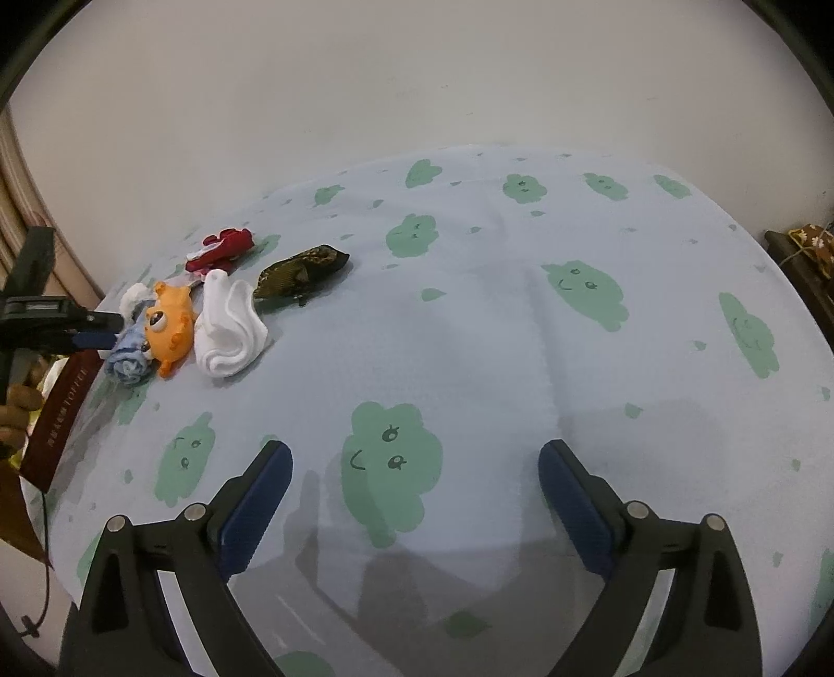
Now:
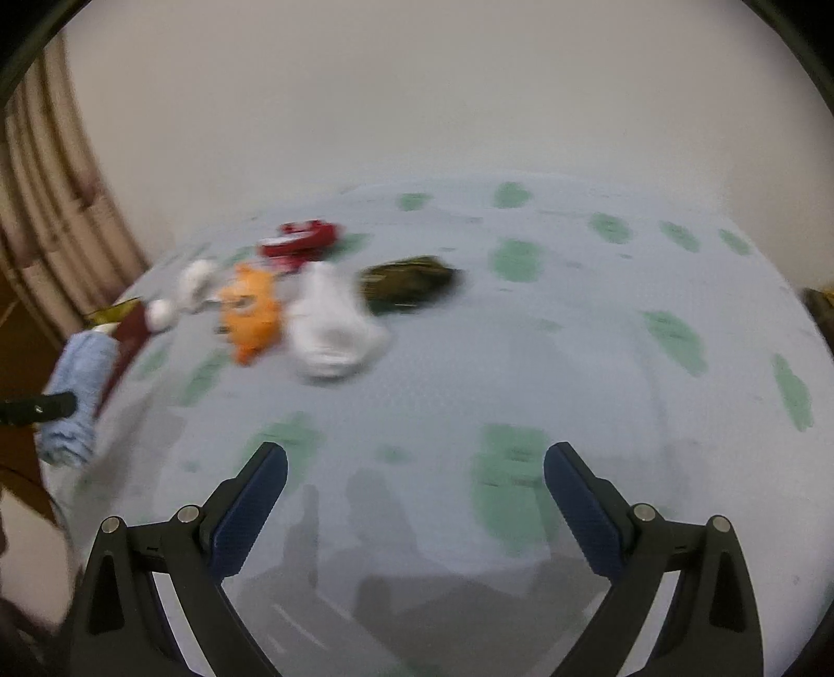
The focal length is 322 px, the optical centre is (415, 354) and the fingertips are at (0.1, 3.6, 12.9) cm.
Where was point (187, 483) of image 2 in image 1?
[126, 492]
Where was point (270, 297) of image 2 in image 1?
[184, 309]
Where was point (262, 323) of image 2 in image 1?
[174, 336]
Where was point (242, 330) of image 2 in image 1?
[158, 346]
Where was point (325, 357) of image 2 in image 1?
[218, 360]
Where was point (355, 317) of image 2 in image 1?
[243, 318]
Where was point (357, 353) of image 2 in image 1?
[245, 351]
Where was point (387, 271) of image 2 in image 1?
[274, 268]
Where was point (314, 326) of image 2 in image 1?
[208, 332]
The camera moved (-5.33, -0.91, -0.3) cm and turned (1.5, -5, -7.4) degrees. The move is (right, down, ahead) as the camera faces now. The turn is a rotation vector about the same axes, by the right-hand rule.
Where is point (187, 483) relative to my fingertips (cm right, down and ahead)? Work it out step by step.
Same point in image 1: (126, 492)
Lens distortion: too large to triangulate
Estimated depth ~ 15.8 cm
Right of the camera ~ -14.9 cm
Down from the camera ~ 8.4 cm
From the fingertips = (right, down, depth) - fingertips = (-14.9, 8.4, 15.8) - (0.1, 3.6, 12.9) = (-15.0, 4.8, 2.9) cm
Would closing now pinch that exact spot? no
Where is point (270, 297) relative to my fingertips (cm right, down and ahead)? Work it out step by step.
Same point in image 1: (184, 309)
Lens distortion: too large to triangulate
Estimated depth ~ 23.2 cm
Right of the camera ~ -11.4 cm
Down from the camera ~ -4.5 cm
From the fingertips = (right, down, depth) - fingertips = (-11.4, -4.5, 23.2) - (0.1, 3.6, 12.9) = (-11.5, -8.1, 10.3) cm
Would closing now pinch that exact spot? no
